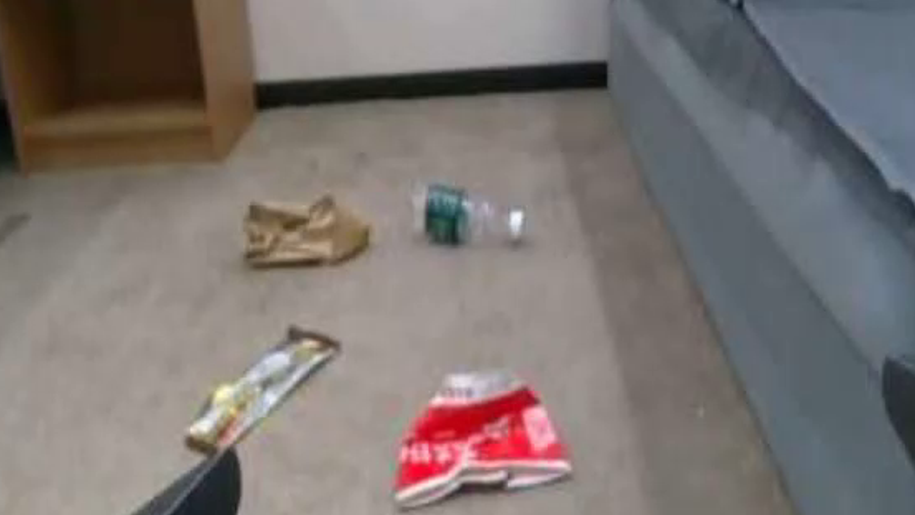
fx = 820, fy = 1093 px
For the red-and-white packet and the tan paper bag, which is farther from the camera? tan paper bag
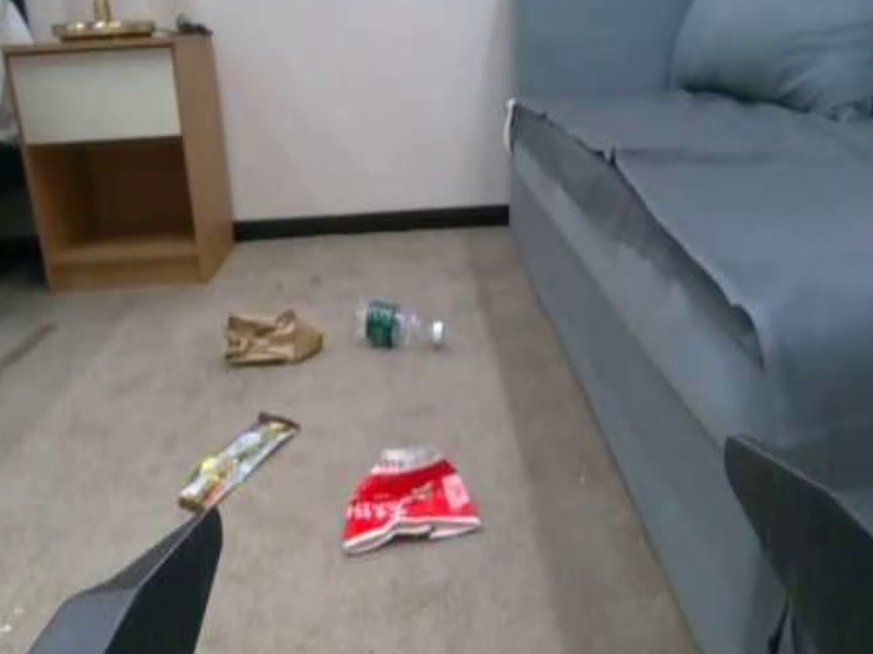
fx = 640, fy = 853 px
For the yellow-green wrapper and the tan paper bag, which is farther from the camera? tan paper bag
